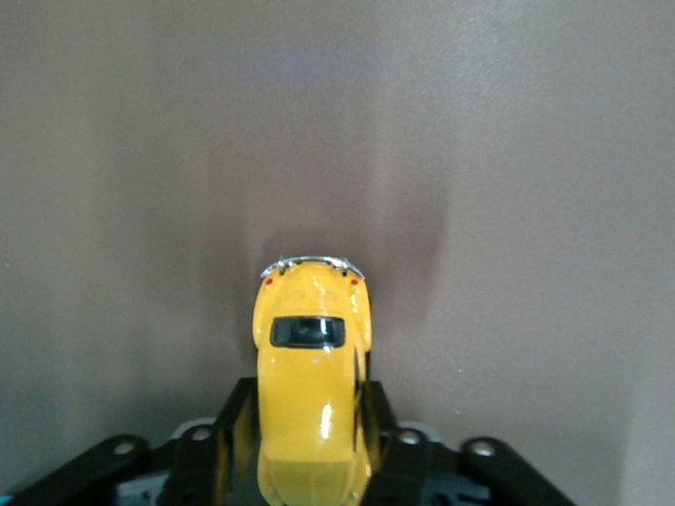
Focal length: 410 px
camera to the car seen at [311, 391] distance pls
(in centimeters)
~14 centimeters

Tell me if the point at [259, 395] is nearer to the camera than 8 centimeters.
no

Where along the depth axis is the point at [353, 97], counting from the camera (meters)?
~0.16 meters

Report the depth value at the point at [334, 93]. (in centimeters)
~16 centimeters

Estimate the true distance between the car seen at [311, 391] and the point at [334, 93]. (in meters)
~0.11 meters

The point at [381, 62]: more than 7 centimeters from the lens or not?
yes

